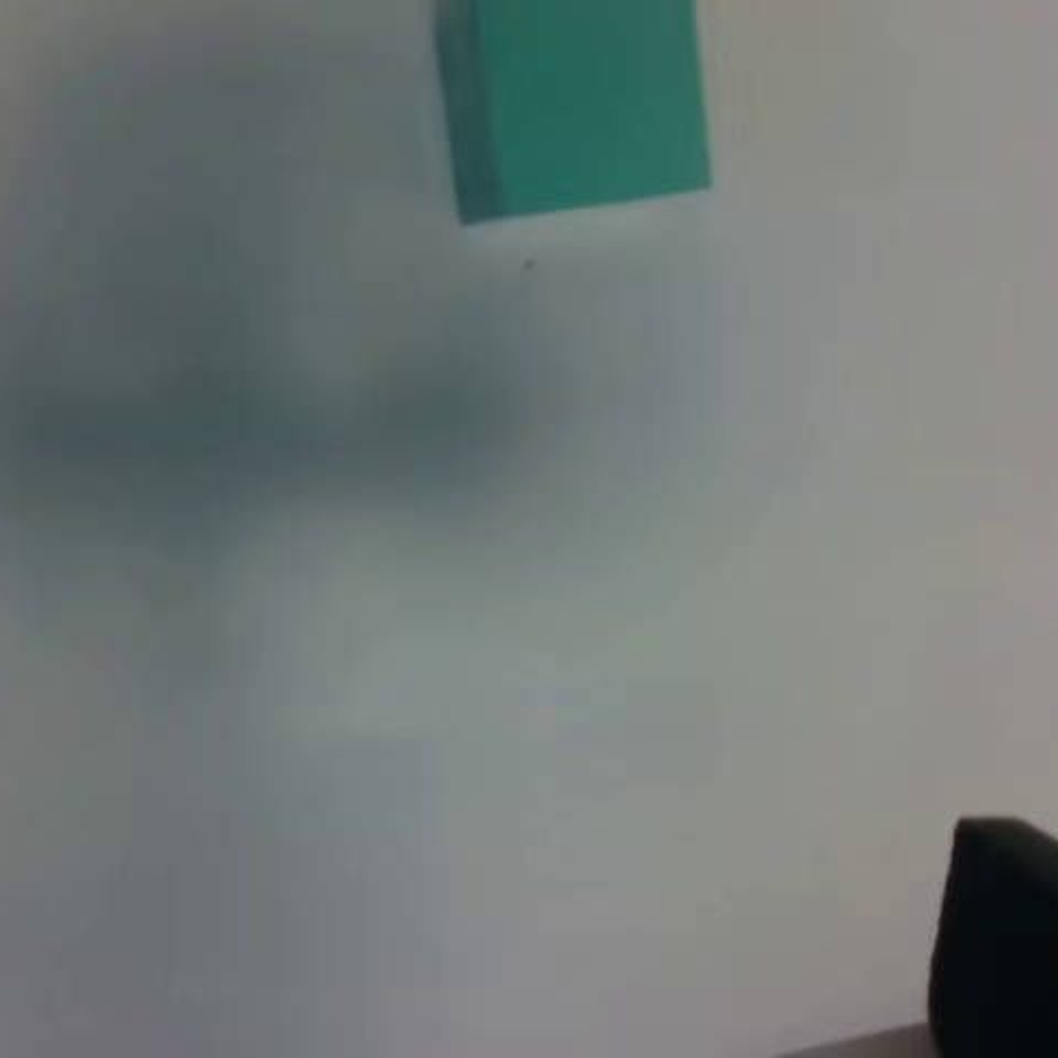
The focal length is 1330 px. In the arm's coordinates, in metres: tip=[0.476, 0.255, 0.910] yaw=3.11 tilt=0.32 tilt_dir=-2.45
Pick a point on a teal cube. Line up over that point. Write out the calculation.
Teal cube: at (571, 100)
Going straight down, the gripper lands at: (248, 529)
Gap right in the image ≈ 0.059 m
Gap up in the image ≈ 0.084 m
Image right, in the arm's axes = (cos(yaw), sin(yaw)) = (cos(3.11), sin(3.11)) = (-1.000, 0.032)
Image up, in the arm's axes = (-sin(yaw), cos(yaw)) = (-0.032, -1.000)
Move = gap right × image right + gap up × image up = 0.059 × (-1.000, 0.032) + 0.084 × (-0.032, -1.000) = (-0.062, -0.082) m
New position = tip + move = (0.476, 0.255) + (-0.062, -0.082) = (0.414, 0.173) m
Distance to move = √((-0.062)² + (-0.082)²) = 0.103 m
Lined up already (within 0.02 m)? 0.103 ≥ 0.02, so no
